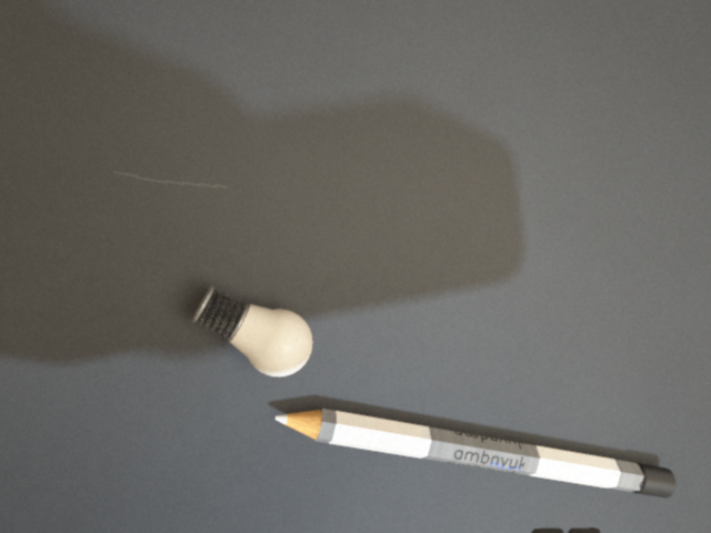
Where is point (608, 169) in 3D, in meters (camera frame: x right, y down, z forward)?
(0.085, -0.033, 0.211)

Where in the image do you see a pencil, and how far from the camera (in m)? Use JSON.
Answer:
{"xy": [480, 451], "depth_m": 0.202}

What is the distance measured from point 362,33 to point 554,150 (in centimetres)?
7.2

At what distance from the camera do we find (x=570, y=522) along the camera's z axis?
22.3 cm

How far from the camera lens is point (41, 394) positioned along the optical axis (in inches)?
7.22

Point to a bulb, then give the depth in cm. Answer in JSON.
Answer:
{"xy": [258, 332], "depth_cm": 17.7}

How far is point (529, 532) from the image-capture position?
0.722ft

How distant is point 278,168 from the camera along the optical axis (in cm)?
18.9

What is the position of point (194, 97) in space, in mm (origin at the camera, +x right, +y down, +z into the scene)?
(-46, -48, 183)

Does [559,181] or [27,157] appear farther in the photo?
[559,181]

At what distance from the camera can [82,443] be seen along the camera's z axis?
0.614 ft

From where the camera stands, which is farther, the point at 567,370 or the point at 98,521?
the point at 567,370

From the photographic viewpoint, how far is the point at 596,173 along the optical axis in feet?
0.689

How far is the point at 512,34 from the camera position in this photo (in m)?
0.199

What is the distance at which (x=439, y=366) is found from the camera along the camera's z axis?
20.6 centimetres

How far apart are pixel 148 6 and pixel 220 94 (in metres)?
0.030

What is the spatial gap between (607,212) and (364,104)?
0.090 m
